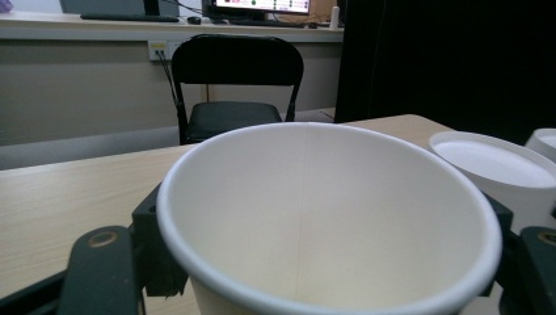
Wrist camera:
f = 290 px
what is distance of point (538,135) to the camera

0.18 m.

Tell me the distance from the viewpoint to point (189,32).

1.29 m.

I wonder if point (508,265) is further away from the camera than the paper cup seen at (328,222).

No.

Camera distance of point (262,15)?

1.72 m.

